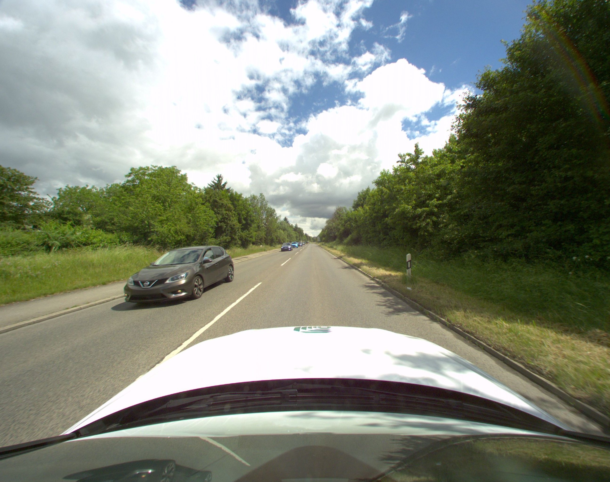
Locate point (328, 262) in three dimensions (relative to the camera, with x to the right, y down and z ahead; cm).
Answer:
(136, 160, 1607)

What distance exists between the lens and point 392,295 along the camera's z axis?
6349mm

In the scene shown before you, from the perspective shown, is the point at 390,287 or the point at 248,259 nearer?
the point at 390,287

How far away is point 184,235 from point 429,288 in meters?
23.7

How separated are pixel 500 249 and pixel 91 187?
60.0 m

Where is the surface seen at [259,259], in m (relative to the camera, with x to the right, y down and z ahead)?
(-4.91, 1.89, 22.59)

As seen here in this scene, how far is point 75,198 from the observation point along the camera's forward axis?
3686 centimetres

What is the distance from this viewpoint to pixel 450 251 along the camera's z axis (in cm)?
1065

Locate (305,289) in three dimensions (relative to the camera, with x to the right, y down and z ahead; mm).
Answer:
(-122, 1562, 7235)

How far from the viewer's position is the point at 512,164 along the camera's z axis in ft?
24.0

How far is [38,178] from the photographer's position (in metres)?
18.0

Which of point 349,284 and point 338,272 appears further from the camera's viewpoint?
point 338,272

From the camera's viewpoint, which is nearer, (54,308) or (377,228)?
(54,308)

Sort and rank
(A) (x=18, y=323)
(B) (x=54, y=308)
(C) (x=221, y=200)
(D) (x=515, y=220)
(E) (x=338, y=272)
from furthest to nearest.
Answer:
(C) (x=221, y=200) → (E) (x=338, y=272) → (D) (x=515, y=220) → (B) (x=54, y=308) → (A) (x=18, y=323)

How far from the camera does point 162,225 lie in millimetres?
19661

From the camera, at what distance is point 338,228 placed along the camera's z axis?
4870 centimetres

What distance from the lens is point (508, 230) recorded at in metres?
7.95

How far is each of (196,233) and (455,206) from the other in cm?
2260

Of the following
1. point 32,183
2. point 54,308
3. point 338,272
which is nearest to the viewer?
point 54,308

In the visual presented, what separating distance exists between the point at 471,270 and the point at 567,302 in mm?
2735

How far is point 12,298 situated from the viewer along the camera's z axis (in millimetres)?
6857

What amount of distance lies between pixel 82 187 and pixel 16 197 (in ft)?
102

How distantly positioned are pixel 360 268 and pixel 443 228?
4166 millimetres
